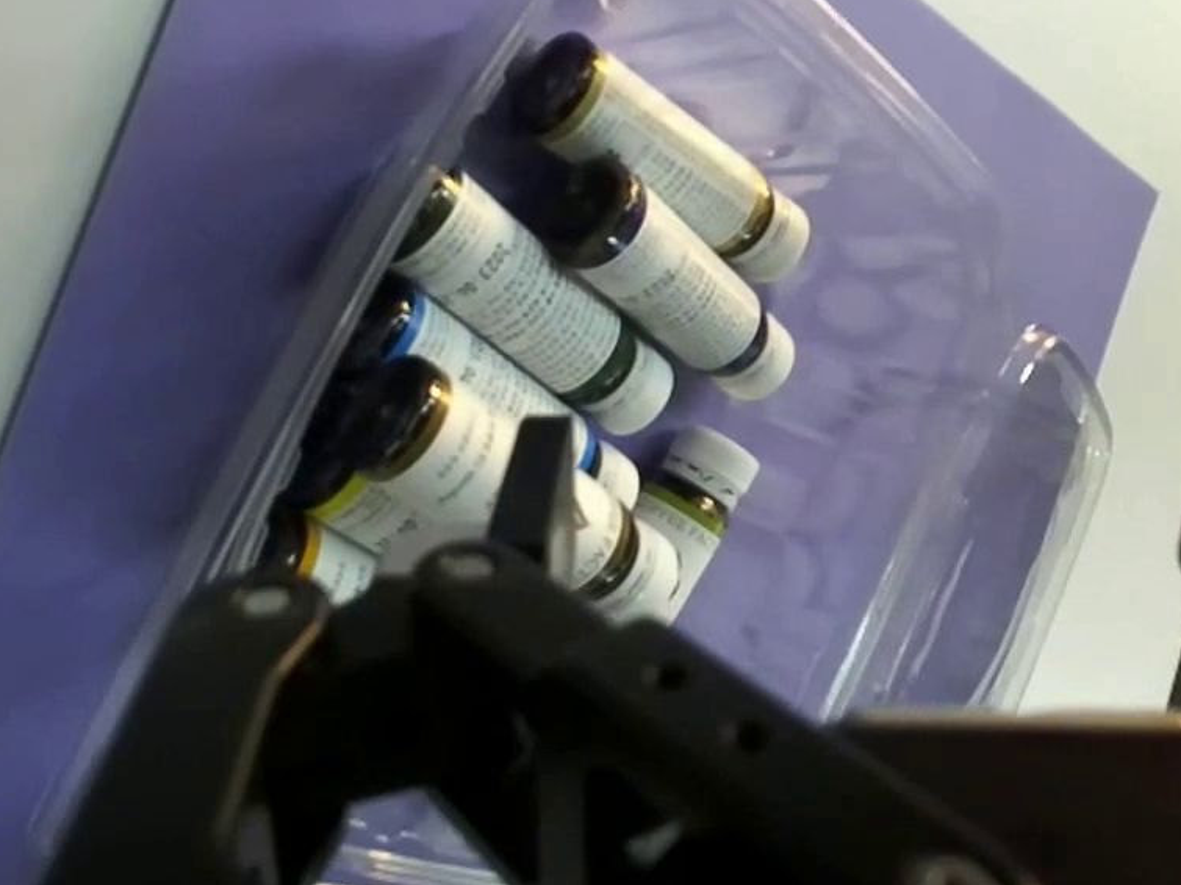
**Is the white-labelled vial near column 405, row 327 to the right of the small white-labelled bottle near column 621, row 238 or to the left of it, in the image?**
left

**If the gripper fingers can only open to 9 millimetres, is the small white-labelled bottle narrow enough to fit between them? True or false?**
false

